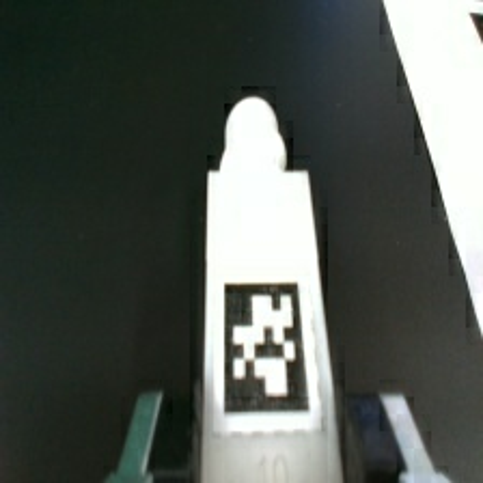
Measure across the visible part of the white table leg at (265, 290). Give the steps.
Physical span: about 3.0 cm
Edges: (205, 290), (320, 290)
Span in pixels = 320 - 205 = 115 px
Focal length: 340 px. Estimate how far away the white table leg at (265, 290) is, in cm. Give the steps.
Distance from the camera = focal length * physical span / span in pixels = 340 * 3.0 / 115 = 8.9 cm
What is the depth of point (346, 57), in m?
0.179
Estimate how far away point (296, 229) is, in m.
0.084
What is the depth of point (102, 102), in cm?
15.4
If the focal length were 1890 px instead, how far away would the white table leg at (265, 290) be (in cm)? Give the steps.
Distance from the camera = focal length * physical span / span in pixels = 1890 * 3.0 / 115 = 49.3 cm
